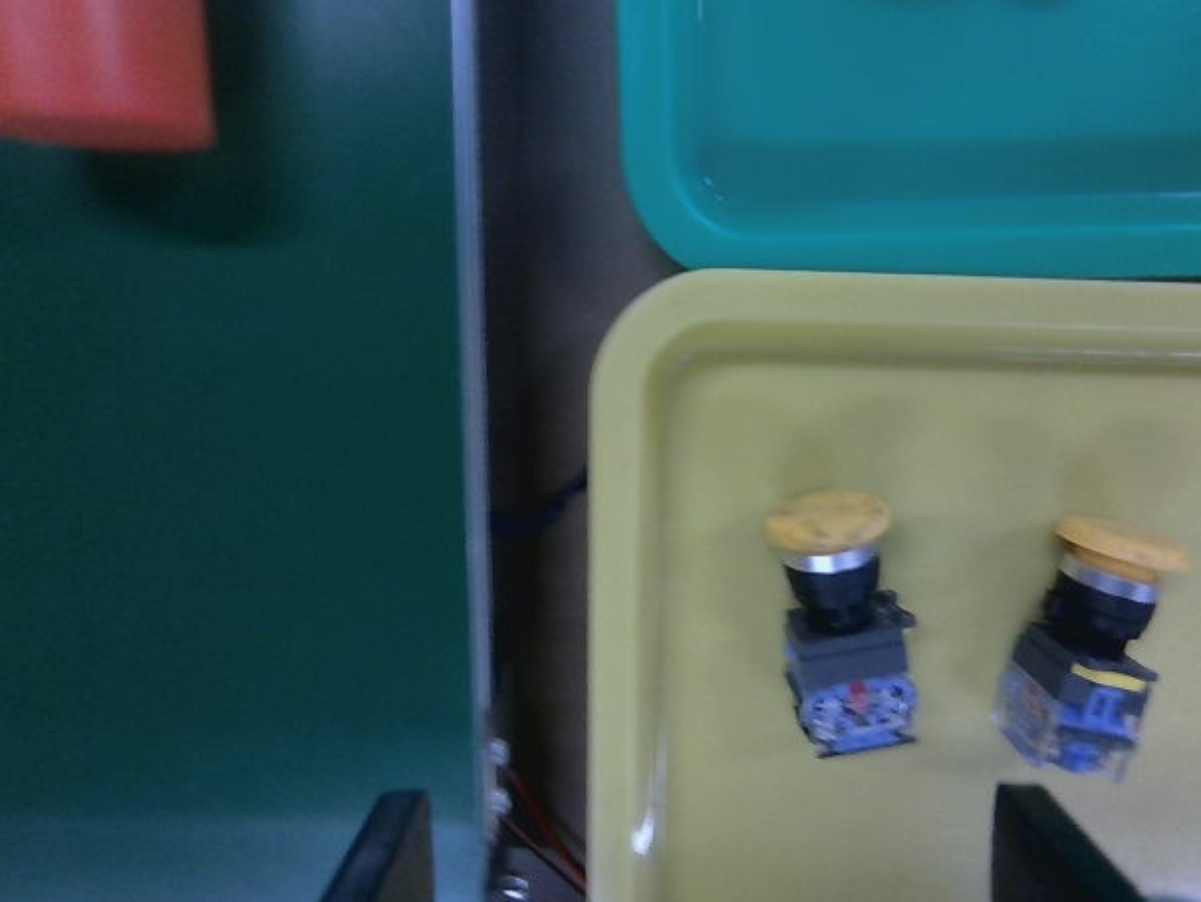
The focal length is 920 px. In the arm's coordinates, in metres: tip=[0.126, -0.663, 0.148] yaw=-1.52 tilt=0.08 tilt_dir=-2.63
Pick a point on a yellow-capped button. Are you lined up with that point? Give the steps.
Yellow-capped button: at (830, 521)
Where the gripper would land: (662, 588)
Gap right in the picture ≈ 0.048 m
Gap up in the picture ≈ 0.026 m
Picture right, in the arm's axes = (cos(yaw), sin(yaw)) = (cos(-1.52), sin(-1.52)) = (0.051, -0.999)
Picture up, in the arm's axes = (-sin(yaw), cos(yaw)) = (0.999, 0.051)
Move = gap right × picture right + gap up × picture up = 0.048 × (0.051, -0.999) + 0.026 × (0.999, 0.051) = (0.028, -0.047) m
New position = tip + move = (0.126, -0.663) + (0.028, -0.047) = (0.154, -0.710) m
Distance to move = √(0.028² + (-0.047)²) = 0.055 m
Lined up (within 0.02 m)? 0.055 ≥ 0.02, so no
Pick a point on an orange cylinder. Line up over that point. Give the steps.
Orange cylinder: at (100, 74)
Where the gripper would land: (662, 588)
Gap right in the picture ≈ -0.117 m
Gap up in the picture ≈ 0.136 m
Picture right, in the arm's axes = (cos(yaw), sin(yaw)) = (cos(-1.52), sin(-1.52)) = (0.051, -0.999)
Picture up, in the arm's axes = (-sin(yaw), cos(yaw)) = (0.999, 0.051)
Move = gap right × picture right + gap up × picture up = -0.117 × (0.051, -0.999) + 0.136 × (0.999, 0.051) = (0.130, 0.124) m
New position = tip + move = (0.126, -0.663) + (0.130, 0.124) = (0.256, -0.539) m
Distance to move = √(0.130² + 0.124²) = 0.180 m
Lined up before the move (within 0.02 m)? 0.180 ≥ 0.02, so no
